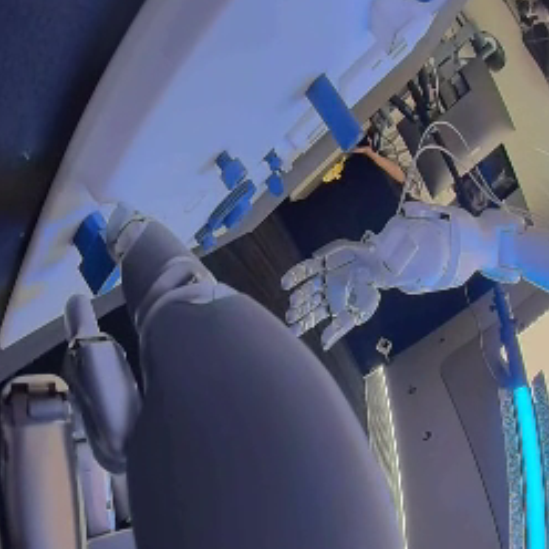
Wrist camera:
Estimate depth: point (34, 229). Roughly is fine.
9 cm
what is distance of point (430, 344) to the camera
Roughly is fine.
259 cm
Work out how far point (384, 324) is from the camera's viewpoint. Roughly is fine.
285 cm
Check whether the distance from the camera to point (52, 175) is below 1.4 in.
no
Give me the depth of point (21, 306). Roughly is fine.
11 cm
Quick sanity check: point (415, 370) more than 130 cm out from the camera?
yes
